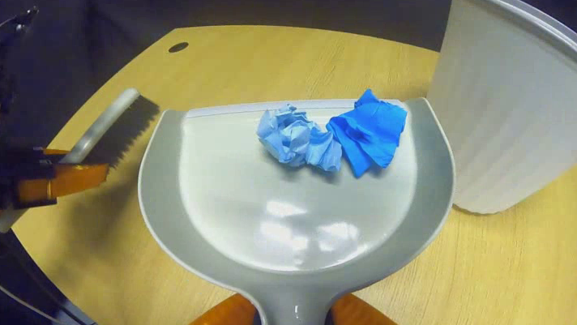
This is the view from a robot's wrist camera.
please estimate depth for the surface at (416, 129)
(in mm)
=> 168 millimeters.
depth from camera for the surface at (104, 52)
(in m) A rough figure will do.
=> 0.57 meters.
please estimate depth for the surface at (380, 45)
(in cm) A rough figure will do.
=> 34 centimeters.
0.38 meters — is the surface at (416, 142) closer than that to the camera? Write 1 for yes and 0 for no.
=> 1
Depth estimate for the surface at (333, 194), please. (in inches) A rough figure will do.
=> 6 inches.
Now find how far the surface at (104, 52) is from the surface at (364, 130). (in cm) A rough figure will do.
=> 82 centimeters.
